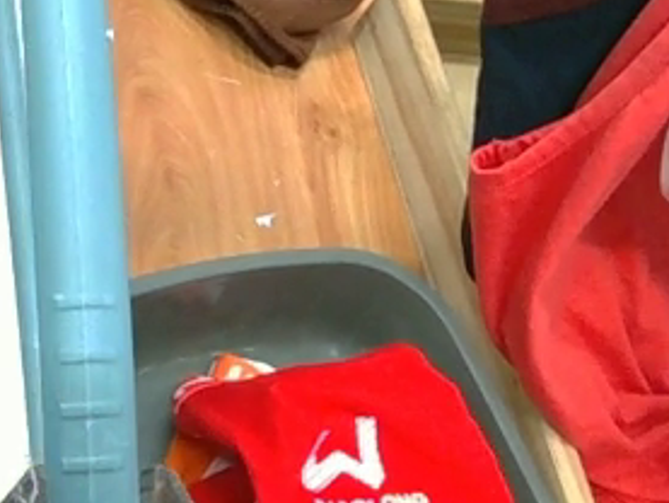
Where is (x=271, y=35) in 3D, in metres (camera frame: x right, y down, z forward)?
(-0.039, -0.123, 0.617)

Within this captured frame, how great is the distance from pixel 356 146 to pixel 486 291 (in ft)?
0.54

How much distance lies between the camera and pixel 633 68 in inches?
17.32

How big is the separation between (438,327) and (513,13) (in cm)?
15.0

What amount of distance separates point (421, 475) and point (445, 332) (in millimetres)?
109

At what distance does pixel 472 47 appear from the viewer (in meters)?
0.71

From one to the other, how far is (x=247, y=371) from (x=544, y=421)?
0.15 meters

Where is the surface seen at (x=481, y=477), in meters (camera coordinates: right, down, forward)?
(0.058, 0.093, 0.433)

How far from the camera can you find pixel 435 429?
43.6 cm

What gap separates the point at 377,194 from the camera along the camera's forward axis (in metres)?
0.63

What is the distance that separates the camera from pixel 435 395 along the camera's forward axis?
44.7 cm

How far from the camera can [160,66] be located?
59.8 centimetres

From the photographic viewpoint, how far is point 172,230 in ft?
1.79

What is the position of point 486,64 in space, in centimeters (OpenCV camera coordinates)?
(6.2, -7.9, 47.6)

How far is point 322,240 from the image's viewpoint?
0.59 metres

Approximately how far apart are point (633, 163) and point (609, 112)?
26 mm

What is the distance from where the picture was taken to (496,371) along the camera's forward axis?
0.55 meters
